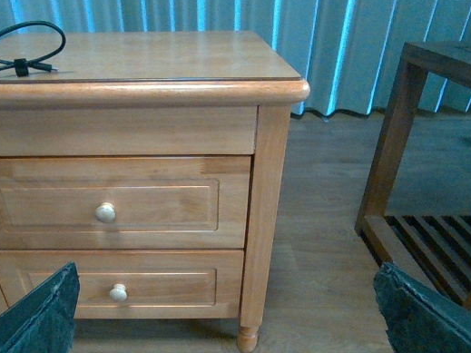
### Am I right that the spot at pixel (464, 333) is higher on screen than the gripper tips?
No.

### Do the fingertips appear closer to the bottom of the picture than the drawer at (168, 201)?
Yes.

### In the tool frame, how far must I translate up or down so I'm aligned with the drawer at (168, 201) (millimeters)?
Down by 175 mm.

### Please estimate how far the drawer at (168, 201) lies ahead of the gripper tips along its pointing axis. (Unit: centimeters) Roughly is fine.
32 cm.

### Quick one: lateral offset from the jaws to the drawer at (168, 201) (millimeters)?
Left by 37 mm.

